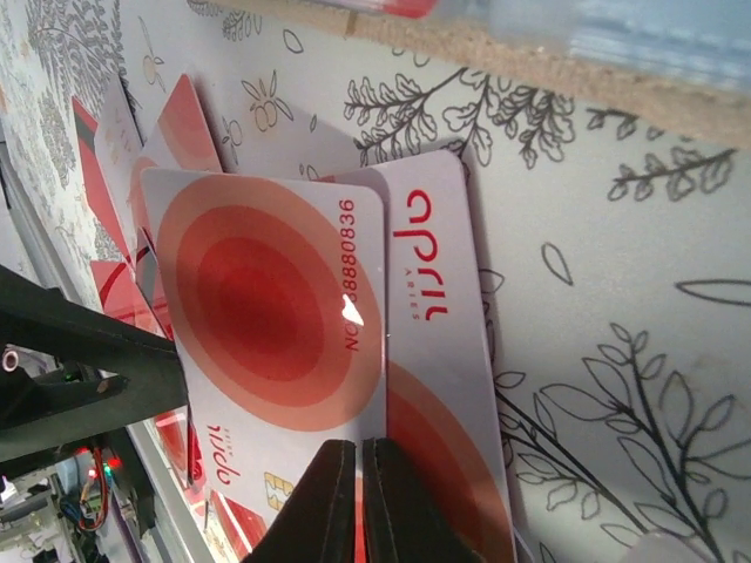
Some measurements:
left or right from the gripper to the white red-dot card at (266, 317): left
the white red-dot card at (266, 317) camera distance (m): 0.100
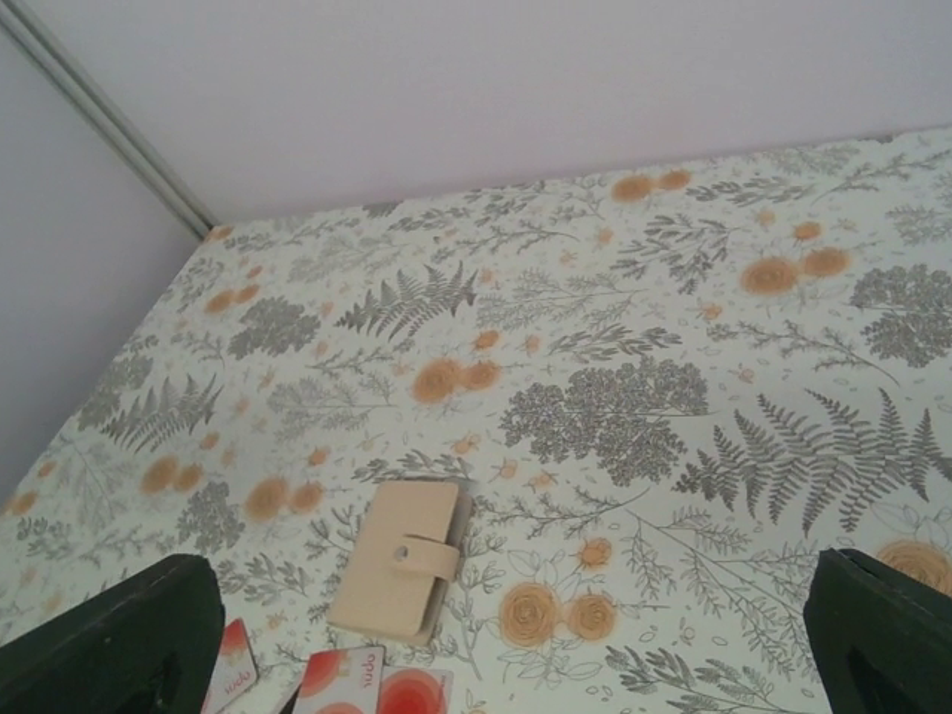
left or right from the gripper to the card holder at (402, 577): left
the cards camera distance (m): 0.407
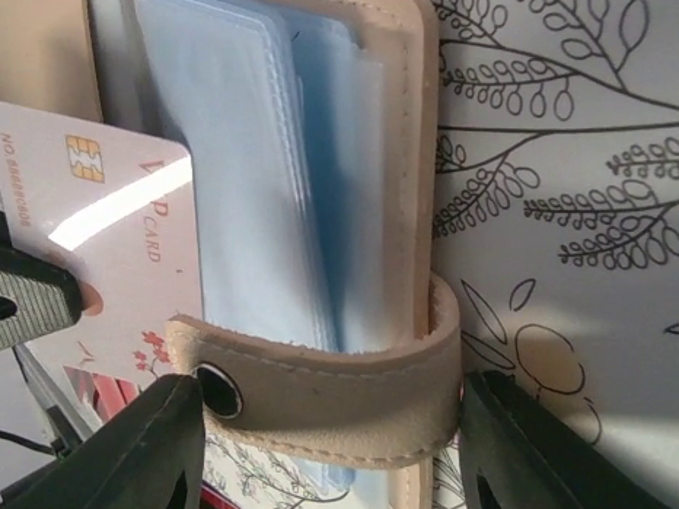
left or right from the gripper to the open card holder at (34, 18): left
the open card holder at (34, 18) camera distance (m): 0.157
